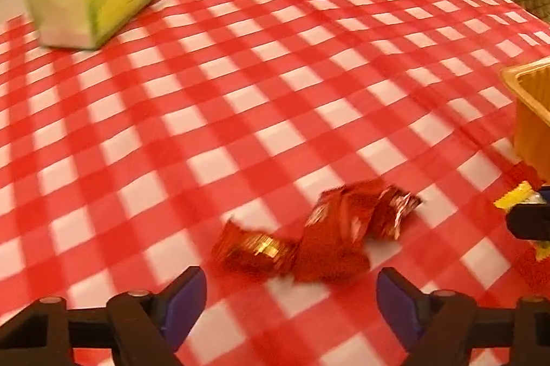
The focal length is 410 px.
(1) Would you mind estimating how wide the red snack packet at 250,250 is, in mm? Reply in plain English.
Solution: The red snack packet at 250,250 measures 23 millimetres across.
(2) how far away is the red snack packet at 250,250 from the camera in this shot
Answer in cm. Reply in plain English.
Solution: The red snack packet at 250,250 lies at roughly 22.2 centimetres from the camera.
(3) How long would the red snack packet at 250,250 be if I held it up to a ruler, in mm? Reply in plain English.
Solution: End to end, the red snack packet at 250,250 spans about 45 millimetres.
